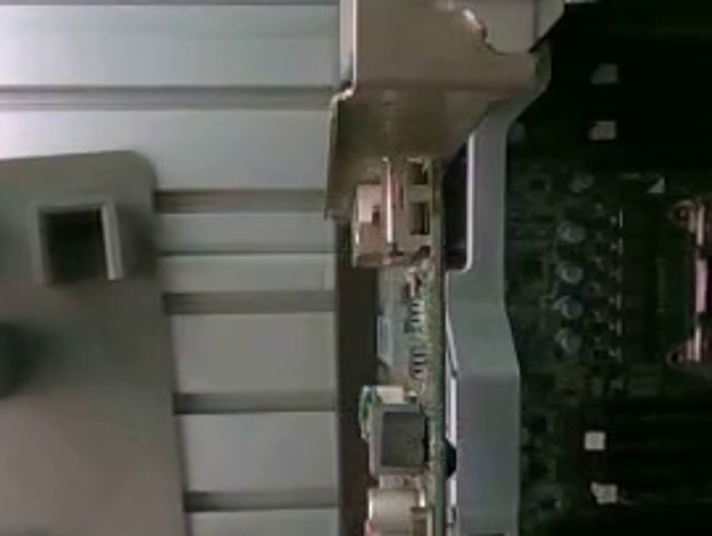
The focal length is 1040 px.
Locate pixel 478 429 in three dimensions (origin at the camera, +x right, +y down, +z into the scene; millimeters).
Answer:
(30, 39, 249)

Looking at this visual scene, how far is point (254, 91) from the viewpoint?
413mm

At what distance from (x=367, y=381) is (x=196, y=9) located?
15.8 centimetres

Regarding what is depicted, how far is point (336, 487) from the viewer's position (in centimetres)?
41.6

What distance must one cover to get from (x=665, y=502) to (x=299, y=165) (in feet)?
0.641

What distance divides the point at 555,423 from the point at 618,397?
2.7 centimetres

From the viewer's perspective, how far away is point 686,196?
1.337 ft

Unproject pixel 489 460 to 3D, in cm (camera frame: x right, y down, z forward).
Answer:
(3.2, 4.7, 25.0)

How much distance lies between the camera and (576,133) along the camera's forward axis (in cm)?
40.2

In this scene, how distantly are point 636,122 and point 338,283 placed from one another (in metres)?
0.128

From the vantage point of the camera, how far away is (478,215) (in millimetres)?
265

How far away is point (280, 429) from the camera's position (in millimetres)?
414

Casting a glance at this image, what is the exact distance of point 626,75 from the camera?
399 millimetres

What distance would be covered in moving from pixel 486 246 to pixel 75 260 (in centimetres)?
17.1

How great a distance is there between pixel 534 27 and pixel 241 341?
0.662 ft

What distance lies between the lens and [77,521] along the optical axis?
401 millimetres

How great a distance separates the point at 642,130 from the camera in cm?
40.2

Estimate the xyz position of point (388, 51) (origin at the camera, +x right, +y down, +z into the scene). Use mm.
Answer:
(4, -25, 126)
